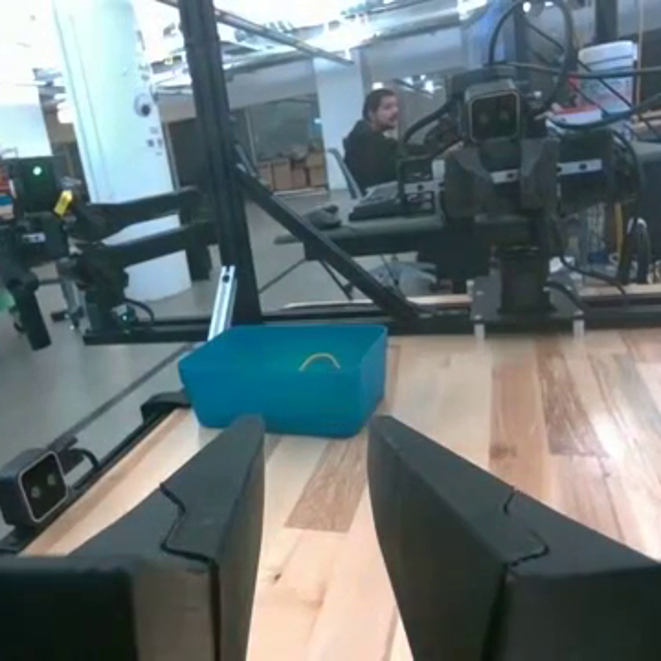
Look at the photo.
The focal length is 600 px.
Question: How far must I push the gripper forward so the fingertips line up with the teal-blue bin near column 298, row 375? Tell me briefly.
Answer: Around 37.7 cm to go.

